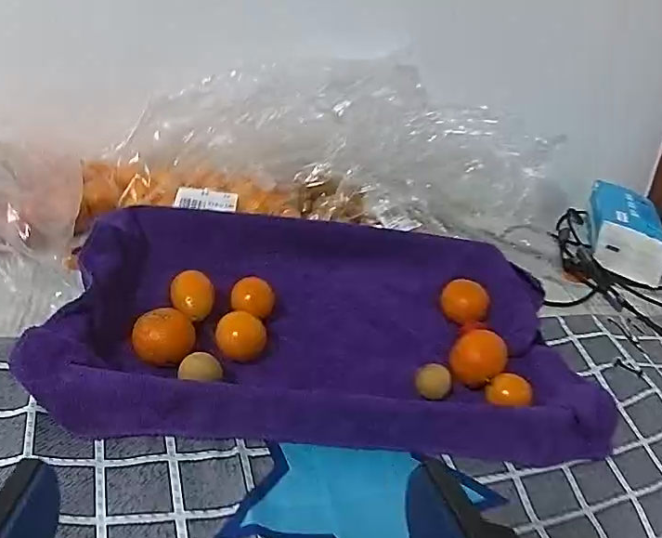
Distance from camera to pixel [227, 531]: does it exceed 12 centimetres? Return a boolean.
True
depth of pixel [370, 123]
In cm, please. Just the number.
56.7
Work out which of pixel [562, 276] and pixel [407, 351] is closer to the camera.
pixel [407, 351]
